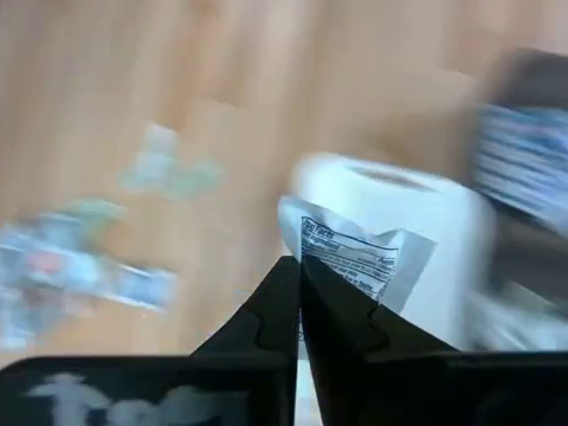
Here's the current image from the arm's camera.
camera depth of pixel x=484, y=349	0.35 m
camera-to-pixel x=135, y=253 distance	0.37 m
how much farther pixel x=172, y=144 is than pixel x=258, y=340	0.33 m
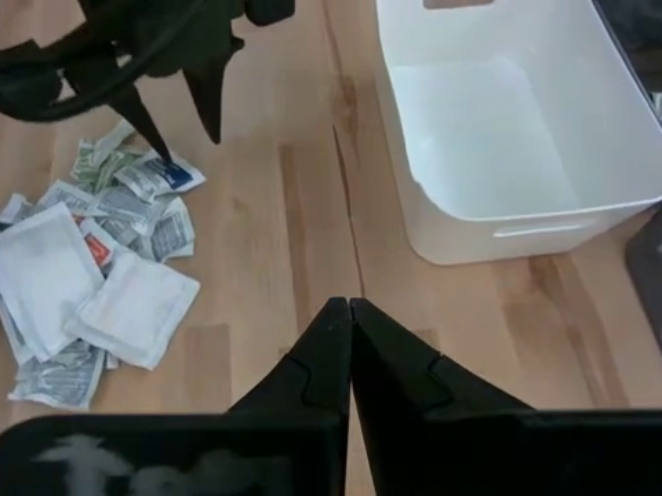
camera depth of pixel x=131, y=146	0.34 m
camera-to-pixel x=275, y=197 distance	0.33 m
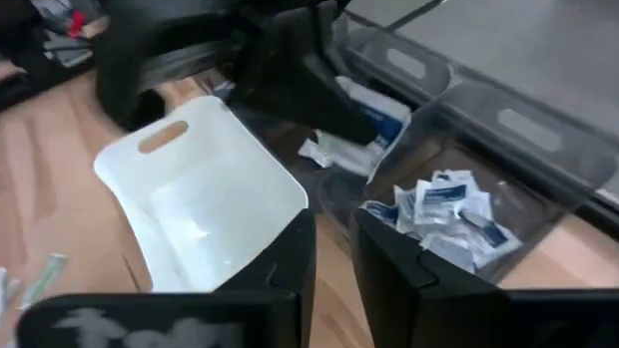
camera depth of pixel x=399, y=24	2.05 m
camera-to-pixel x=97, y=144 distance	0.45 m
